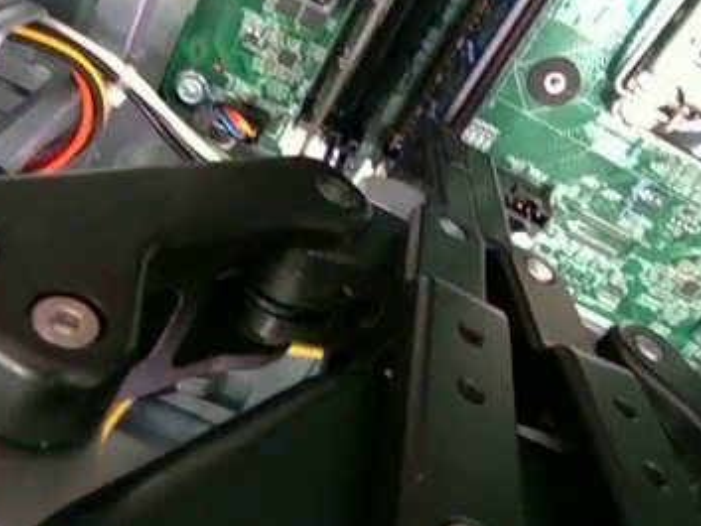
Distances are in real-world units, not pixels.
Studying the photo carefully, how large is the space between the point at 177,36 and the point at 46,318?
0.129 meters

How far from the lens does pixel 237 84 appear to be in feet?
0.616

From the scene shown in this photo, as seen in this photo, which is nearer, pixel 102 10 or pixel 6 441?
pixel 6 441

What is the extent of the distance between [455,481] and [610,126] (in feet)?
0.438

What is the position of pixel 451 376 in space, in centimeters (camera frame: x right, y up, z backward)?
(1.1, -1.2, -8.6)

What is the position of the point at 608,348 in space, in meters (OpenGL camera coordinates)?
(0.040, -0.013, -0.121)

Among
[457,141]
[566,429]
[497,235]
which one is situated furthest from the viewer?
[457,141]

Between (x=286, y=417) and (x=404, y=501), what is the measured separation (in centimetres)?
1.8

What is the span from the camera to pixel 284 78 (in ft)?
0.609

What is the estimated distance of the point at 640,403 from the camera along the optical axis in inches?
3.90

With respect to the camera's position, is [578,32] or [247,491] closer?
[247,491]

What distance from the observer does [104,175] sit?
9.7 cm

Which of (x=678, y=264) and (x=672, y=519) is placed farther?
(x=678, y=264)

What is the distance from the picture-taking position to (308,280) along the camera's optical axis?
11.2 centimetres

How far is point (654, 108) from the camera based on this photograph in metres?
0.177

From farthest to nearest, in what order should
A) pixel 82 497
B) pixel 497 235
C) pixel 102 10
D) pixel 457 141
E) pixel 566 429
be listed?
pixel 102 10 → pixel 457 141 → pixel 497 235 → pixel 566 429 → pixel 82 497

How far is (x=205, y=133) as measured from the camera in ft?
0.633

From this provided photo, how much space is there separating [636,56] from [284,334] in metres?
0.107

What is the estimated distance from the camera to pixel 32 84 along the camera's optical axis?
0.197 meters

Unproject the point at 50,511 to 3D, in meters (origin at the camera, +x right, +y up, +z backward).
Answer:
(-0.026, -0.022, -0.071)

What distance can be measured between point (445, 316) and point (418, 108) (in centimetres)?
9.3

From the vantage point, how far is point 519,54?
17.5 cm

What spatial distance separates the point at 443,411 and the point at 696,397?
0.176ft
